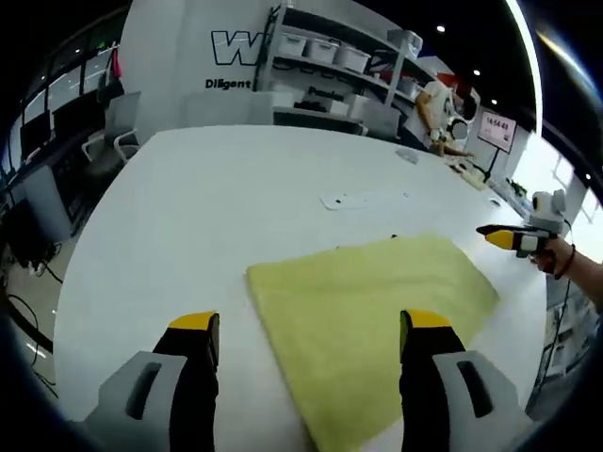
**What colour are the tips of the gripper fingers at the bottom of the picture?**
Yellow-orange

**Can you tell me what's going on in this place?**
A gripper is facing a big table with a piece of cloth laid on it, in what looks like a workshop or office. Someone stands near the far end of the table by shelves of bins, and a hand holding another gripper-like device reaches in from the right.

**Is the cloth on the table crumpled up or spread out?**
Spread out flat

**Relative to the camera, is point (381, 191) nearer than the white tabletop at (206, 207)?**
Nope.

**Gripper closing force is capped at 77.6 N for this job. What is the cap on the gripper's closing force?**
The closing force is capped at 77.6 N.

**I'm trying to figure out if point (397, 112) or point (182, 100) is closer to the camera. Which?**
Point (182, 100).

